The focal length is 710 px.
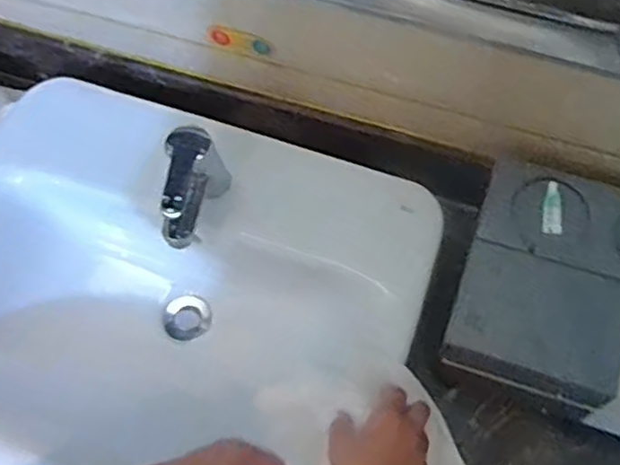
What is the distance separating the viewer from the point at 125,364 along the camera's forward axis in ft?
2.803

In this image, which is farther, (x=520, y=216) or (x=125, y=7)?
(x=125, y=7)

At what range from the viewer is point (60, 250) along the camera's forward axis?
0.868m

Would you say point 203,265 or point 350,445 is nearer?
point 350,445

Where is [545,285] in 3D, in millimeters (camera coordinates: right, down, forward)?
(240, 53, 710)

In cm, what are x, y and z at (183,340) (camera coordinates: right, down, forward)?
(-15.2, 13.1, 88.3)

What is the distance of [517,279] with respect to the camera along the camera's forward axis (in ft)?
2.363

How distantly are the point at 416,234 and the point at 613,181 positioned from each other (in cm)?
22.2

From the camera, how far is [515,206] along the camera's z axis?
750 millimetres

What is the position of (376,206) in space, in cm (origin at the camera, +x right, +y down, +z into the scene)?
(7.7, -3.1, 81.7)

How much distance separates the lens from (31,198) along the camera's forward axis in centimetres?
86.5

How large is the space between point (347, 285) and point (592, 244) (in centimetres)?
27.7

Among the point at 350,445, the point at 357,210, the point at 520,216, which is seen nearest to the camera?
the point at 350,445

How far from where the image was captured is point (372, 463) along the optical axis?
22.98 inches

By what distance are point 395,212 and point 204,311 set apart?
272 mm

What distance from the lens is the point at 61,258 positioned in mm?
866

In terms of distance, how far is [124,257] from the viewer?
2.943 feet

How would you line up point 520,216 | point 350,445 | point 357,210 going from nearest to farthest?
point 350,445, point 520,216, point 357,210

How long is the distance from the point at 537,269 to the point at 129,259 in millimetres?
488

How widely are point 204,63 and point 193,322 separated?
0.315 m

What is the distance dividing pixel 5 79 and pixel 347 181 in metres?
0.495

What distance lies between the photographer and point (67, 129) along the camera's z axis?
0.910 metres
